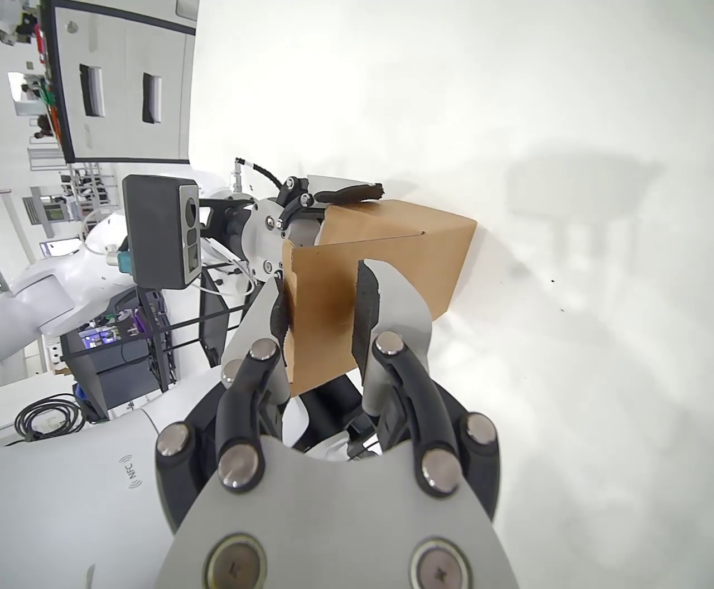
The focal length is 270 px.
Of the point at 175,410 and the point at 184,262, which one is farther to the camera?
the point at 175,410

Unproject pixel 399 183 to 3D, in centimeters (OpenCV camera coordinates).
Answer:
(4.7, -9.1, 23.8)

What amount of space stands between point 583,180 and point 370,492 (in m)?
0.198

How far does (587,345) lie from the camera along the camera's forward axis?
0.165 meters

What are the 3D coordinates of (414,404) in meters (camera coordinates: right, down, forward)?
(0.018, 0.032, 0.070)

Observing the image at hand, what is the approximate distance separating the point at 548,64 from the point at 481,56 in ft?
0.146

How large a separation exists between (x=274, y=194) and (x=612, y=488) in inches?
18.01

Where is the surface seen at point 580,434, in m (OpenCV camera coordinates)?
(0.170, 0.109, 0.178)

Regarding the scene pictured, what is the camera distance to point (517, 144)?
168 mm

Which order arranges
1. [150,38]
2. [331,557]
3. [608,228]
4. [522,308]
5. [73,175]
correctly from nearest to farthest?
[331,557]
[608,228]
[522,308]
[150,38]
[73,175]

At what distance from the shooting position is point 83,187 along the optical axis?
401.5cm

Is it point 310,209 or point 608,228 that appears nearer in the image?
point 608,228

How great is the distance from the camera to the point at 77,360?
105.2 centimetres

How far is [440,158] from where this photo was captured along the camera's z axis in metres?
0.207

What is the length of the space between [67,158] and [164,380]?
137.1 centimetres

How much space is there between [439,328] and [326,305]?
0.151 metres

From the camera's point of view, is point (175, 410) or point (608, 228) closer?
point (608, 228)

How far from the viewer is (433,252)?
0.166 metres

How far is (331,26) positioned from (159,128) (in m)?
0.731

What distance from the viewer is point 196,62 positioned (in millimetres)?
450

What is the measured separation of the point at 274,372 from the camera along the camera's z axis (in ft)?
0.269

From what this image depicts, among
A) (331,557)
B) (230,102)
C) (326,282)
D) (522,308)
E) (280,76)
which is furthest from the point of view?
(230,102)

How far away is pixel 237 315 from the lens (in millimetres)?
2125
